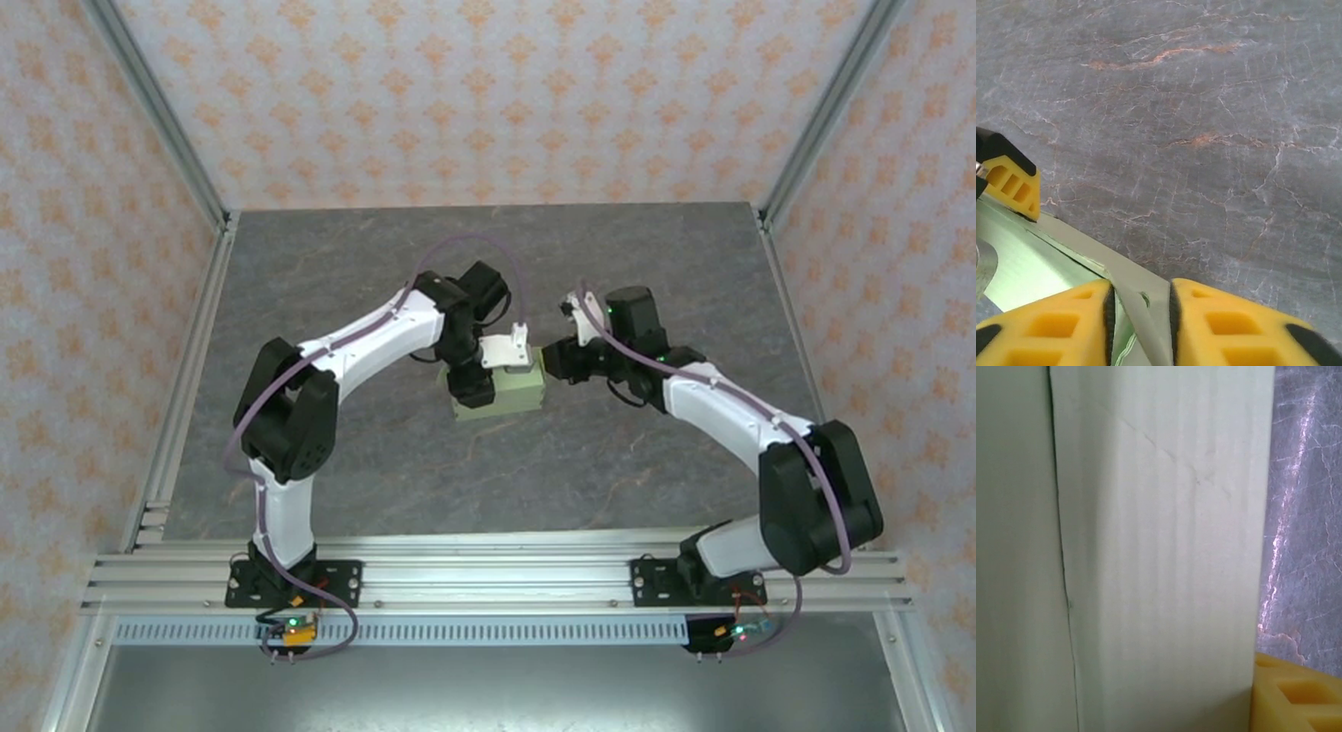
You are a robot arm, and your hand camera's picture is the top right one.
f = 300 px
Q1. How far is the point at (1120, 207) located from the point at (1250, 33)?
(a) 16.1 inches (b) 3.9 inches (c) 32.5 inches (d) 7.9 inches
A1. (d)

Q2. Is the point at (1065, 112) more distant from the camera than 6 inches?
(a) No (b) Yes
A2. (b)

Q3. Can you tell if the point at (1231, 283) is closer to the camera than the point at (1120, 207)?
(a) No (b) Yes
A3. (b)

